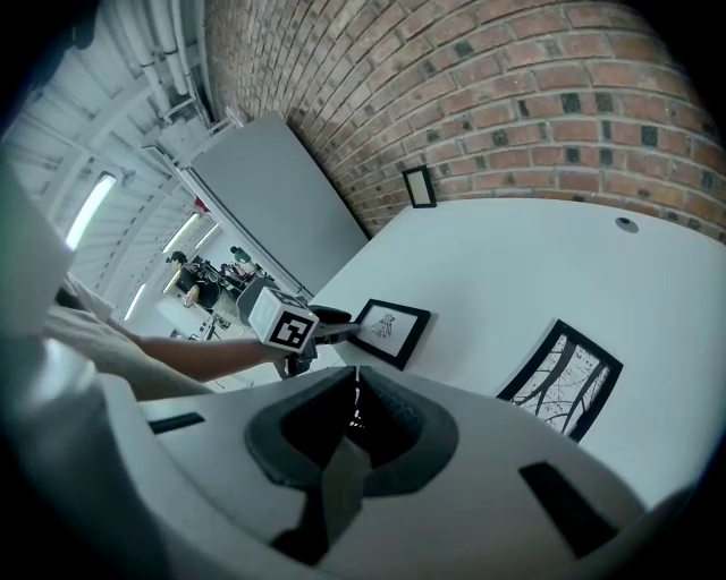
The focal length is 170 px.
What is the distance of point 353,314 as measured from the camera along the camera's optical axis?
0.425m

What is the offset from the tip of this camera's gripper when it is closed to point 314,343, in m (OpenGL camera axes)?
(-0.070, -0.044, -0.167)

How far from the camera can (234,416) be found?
0.042 metres

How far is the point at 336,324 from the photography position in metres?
0.320

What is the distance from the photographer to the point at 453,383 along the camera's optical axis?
7.92 inches

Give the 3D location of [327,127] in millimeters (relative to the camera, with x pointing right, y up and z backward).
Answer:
(-152, 719, -606)

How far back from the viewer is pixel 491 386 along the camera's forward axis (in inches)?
6.63

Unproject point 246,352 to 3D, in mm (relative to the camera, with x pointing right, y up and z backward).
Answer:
(-185, -109, -239)

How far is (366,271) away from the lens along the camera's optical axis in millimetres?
525

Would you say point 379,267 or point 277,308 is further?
point 379,267

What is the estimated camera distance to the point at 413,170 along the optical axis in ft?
1.736

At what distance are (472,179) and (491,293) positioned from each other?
0.398 metres

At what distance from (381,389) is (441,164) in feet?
2.069

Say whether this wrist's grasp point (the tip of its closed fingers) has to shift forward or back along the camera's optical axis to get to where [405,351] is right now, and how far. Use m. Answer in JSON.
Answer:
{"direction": "forward", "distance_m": 0.165}

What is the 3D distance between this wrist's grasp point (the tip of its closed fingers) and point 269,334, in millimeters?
161

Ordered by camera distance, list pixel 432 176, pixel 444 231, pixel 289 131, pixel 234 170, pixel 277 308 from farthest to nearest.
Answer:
pixel 289 131 → pixel 234 170 → pixel 432 176 → pixel 444 231 → pixel 277 308

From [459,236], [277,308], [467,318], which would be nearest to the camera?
[277,308]

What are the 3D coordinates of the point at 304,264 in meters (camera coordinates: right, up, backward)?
(-0.298, 0.113, -0.881)

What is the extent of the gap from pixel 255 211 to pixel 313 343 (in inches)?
28.86

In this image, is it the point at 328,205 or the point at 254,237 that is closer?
the point at 254,237

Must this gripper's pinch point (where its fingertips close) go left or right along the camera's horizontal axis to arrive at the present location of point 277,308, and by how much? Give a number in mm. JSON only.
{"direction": "left", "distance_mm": 105}

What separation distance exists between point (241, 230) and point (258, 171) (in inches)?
11.46

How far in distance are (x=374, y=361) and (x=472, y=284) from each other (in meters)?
0.229

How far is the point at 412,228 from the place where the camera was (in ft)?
1.803

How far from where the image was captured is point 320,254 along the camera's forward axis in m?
0.918

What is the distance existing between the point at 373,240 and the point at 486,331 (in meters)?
0.514

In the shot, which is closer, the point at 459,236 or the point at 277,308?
the point at 277,308
